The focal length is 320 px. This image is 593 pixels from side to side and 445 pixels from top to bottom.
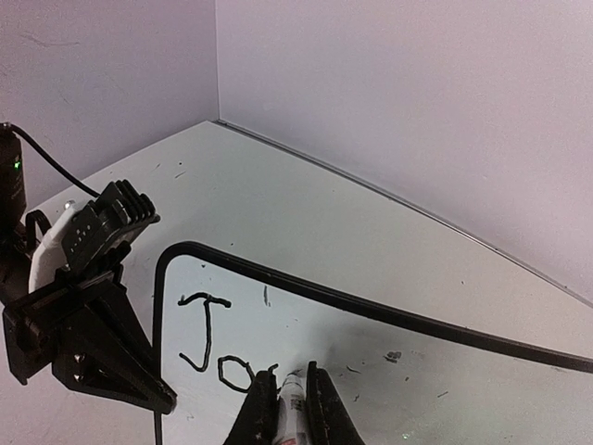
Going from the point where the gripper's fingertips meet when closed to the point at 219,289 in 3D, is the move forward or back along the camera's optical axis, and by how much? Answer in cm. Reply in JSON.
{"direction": "forward", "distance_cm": 4.1}

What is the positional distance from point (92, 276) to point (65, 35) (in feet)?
1.611

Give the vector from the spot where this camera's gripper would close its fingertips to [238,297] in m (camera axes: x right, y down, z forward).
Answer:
(-0.024, -0.020, 0.038)

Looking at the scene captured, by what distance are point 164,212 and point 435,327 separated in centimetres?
44.5

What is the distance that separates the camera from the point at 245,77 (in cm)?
66.1

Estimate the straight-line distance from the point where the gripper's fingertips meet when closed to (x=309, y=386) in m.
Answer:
0.015

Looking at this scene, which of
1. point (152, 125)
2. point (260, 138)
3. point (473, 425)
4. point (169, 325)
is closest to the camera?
point (473, 425)

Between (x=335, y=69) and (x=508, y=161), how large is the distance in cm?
32.5

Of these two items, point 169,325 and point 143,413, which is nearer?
point 169,325

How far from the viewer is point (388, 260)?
0.419 m

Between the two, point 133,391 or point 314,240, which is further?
point 314,240

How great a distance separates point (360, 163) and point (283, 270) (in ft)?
0.942

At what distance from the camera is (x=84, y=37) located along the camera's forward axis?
42.2 centimetres

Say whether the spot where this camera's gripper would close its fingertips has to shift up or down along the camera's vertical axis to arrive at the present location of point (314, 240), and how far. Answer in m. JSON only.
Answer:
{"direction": "up", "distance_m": 0.027}

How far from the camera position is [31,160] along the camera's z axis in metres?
0.444

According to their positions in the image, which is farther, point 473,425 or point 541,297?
point 541,297

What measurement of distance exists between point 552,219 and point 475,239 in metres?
0.142

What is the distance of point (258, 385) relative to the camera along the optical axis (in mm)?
81

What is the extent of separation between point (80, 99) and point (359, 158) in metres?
0.540

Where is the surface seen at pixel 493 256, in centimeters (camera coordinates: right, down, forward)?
(32.0, 5.2, 43.0)

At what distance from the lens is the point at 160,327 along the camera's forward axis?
0.152 m

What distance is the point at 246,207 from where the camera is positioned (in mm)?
489

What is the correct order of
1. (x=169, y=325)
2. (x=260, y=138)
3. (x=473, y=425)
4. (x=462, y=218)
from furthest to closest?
1. (x=260, y=138)
2. (x=462, y=218)
3. (x=169, y=325)
4. (x=473, y=425)

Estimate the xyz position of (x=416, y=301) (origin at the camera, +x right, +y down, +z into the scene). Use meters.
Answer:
(0.158, 0.098, 0.367)

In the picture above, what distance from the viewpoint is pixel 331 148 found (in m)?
0.610

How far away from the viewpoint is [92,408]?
0.791 feet

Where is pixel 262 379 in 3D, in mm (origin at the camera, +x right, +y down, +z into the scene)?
(-8, 45, 84)
